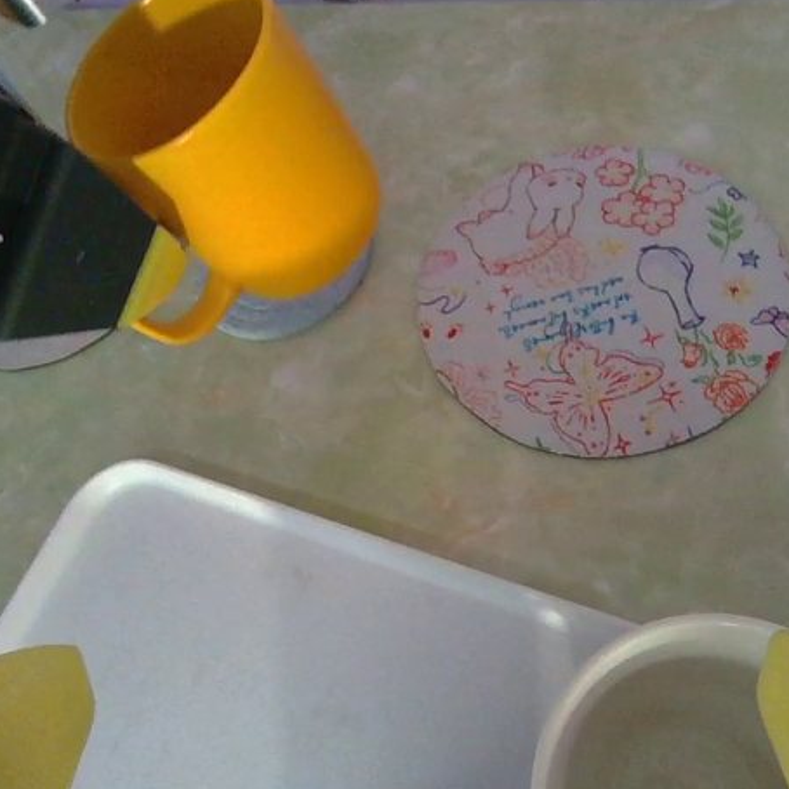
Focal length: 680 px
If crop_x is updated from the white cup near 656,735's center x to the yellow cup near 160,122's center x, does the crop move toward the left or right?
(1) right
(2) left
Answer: (2)
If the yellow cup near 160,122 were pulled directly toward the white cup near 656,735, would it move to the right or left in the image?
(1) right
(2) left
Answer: (1)
